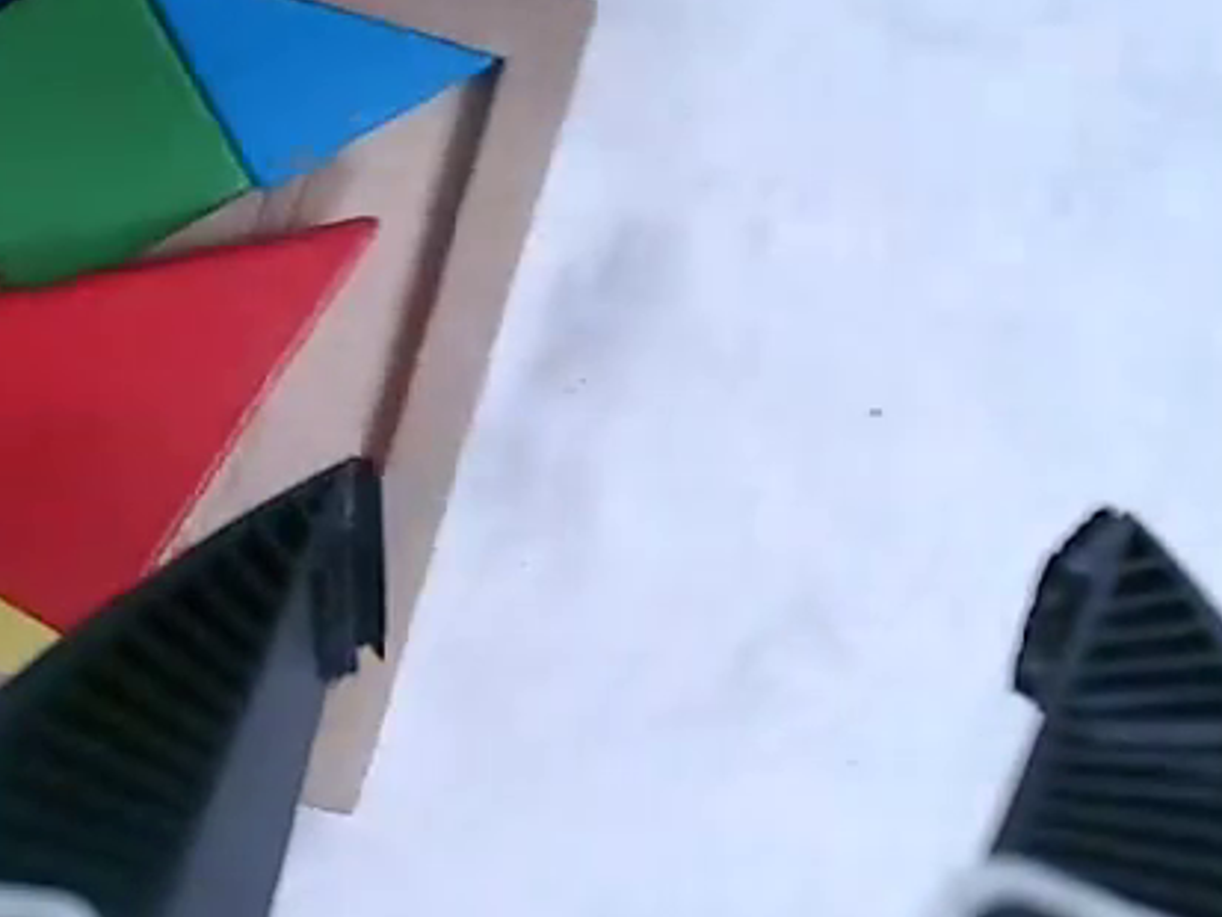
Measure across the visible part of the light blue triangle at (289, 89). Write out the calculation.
Actual span ≈ 2.3 cm
Opposite edges: (261, 184), (315, 3)
Span in the image = √((315 − 261)² + (184 − 3)²) = 189 px
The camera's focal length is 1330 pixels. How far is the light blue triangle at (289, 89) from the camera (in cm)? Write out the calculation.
Depth = focal length × actual span / span in the image = 1330 × 2.3 / 189 = 16.2 cm
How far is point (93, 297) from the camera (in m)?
0.170
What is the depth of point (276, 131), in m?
0.167
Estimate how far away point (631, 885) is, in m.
0.202
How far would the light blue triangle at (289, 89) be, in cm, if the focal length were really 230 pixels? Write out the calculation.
Depth = focal length × actual span / span in the image = 230 × 2.3 / 189 = 2.8 cm
